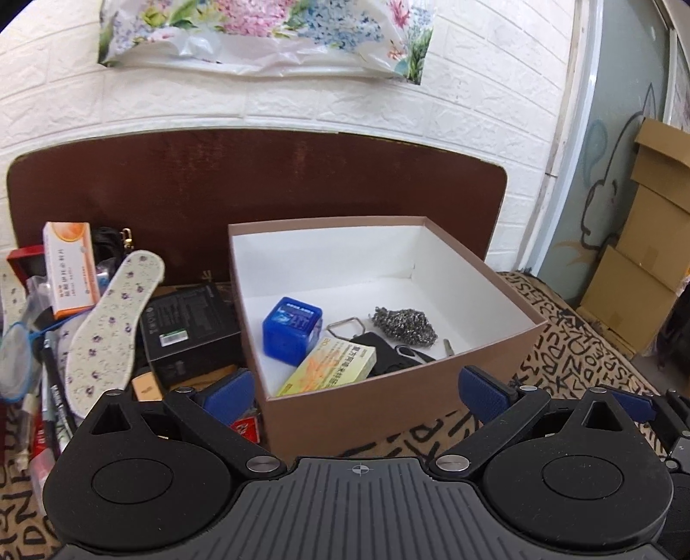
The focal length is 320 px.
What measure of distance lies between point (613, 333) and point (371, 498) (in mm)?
1371

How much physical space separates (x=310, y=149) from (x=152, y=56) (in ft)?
0.85

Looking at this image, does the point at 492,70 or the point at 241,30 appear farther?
the point at 492,70

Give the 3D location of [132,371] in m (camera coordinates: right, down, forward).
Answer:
(-0.221, 0.092, 0.273)

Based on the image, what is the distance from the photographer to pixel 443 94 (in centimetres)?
47.5

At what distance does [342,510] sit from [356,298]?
0.45 m

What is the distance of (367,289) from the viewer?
516mm

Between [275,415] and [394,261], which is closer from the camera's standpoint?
[275,415]

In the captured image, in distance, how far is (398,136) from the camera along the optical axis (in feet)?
1.61

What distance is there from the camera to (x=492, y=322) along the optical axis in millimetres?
388

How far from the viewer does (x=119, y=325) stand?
286 millimetres

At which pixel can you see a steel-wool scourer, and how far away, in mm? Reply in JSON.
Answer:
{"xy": [403, 325], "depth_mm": 404}

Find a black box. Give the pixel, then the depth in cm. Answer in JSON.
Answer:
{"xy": [189, 331], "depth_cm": 30.1}

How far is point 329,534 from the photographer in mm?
40

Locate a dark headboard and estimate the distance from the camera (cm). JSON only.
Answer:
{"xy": [258, 194], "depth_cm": 42.3}

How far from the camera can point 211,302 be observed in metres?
0.34

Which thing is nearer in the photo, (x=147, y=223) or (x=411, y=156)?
(x=147, y=223)

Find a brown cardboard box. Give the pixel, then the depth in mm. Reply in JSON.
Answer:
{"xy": [388, 401], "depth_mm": 247}

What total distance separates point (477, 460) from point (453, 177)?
0.54 meters

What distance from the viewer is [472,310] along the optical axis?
0.42 m

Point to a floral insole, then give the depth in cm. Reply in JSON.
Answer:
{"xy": [114, 327], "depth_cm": 28.0}

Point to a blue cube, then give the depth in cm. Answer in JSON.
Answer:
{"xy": [292, 330], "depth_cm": 34.5}

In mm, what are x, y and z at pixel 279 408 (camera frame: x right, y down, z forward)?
(-44, 84, 198)
